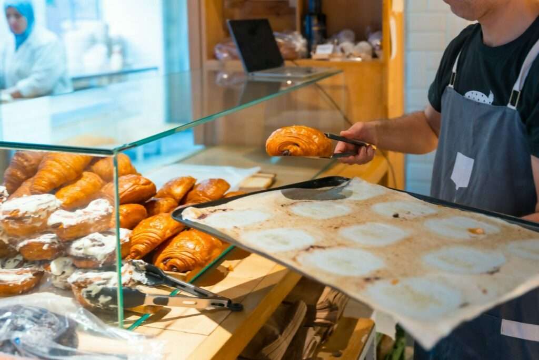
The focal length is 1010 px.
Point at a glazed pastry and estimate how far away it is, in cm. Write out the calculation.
Location: (99, 281)
Endpoints: (72, 292), (144, 275)
Size in pixels = √((144 − 72)² + (292 − 275)²) = 74 px
True size ≈ 11.9 cm
Distance from the camera = focal length × true size / size in pixels = 1010 × 11.9 / 74 = 162.4 cm
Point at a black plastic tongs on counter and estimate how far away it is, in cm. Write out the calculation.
Location: (165, 300)
Endpoints: (89, 294), (242, 305)
Size in pixels = √((242 − 89)² + (305 − 294)²) = 153 px
True size ≈ 26.3 cm
Distance from the camera = focal length × true size / size in pixels = 1010 × 26.3 / 153 = 173.6 cm
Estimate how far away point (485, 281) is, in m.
1.504
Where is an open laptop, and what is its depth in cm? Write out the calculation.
Location: (263, 51)
Endpoints: (227, 22), (308, 77)
Size in pixels = √((308 − 227)² + (77 − 22)²) = 98 px
True size ≈ 26.1 cm
Distance from the camera = focal length × true size / size in pixels = 1010 × 26.1 / 98 = 269.0 cm
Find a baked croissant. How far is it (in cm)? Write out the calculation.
Location: (187, 251)
Endpoints: (153, 261), (221, 242)
Size in pixels = √((221 − 153)² + (261 − 242)²) = 71 px
True size ≈ 12.8 cm
Distance from the camera = focal length × true size / size in pixels = 1010 × 12.8 / 71 = 182.1 cm
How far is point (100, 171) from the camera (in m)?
1.583
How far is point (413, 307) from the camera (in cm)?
142.6
